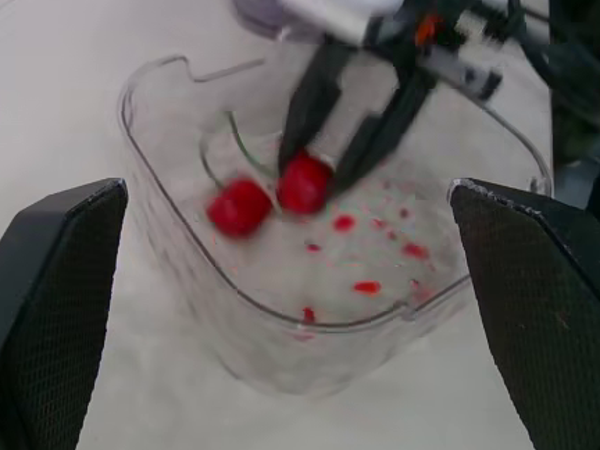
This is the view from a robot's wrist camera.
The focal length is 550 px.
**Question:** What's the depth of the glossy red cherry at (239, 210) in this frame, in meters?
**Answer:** I'd say 0.260 meters.

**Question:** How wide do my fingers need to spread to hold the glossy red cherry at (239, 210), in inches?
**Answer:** 1.2 inches or so.

